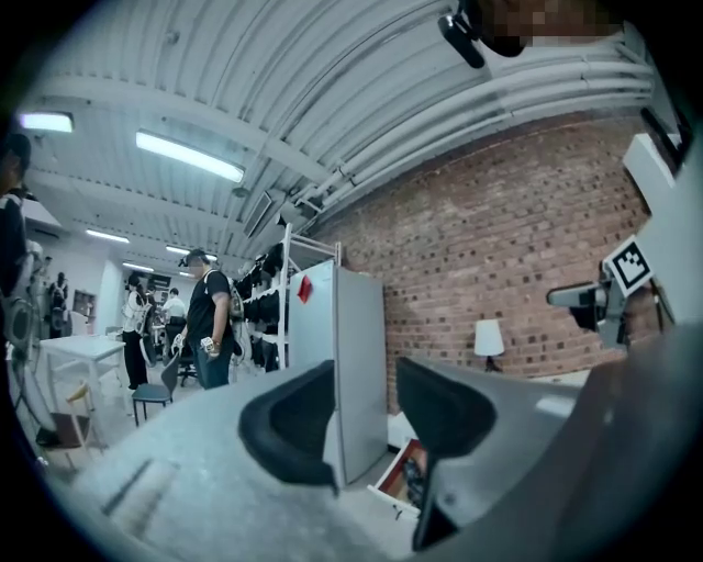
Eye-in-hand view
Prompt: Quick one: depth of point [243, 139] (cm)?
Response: About 106.0 cm from the camera.

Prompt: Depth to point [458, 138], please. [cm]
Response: 106.5 cm or so.

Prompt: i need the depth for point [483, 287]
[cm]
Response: Its depth is about 88.6 cm.

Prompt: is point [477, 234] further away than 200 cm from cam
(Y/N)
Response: N.

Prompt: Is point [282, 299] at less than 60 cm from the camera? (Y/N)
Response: N.

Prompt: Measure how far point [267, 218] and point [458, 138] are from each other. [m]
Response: They're about 2.510 m apart.

